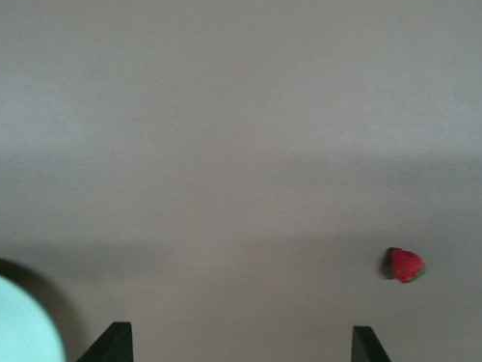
Would the pale mint-green plate @ (7, 338) need to move right or left in this photo to end up aligned with the gripper? Format: JSON
Answer: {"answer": "right"}
So, are my fingers currently right of the small red strawberry @ (408, 267)? Format: JSON
Answer: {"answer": false}
Taking the small red strawberry @ (408, 267) as the starting point, is the pale mint-green plate @ (7, 338) up or down in the frame? Format: JSON
Answer: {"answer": "down"}
If the gripper travels 9.9 cm the way it's pointing, do its fingertips pass the point level with the pale mint-green plate @ (7, 338)? Format: JSON
Answer: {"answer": false}
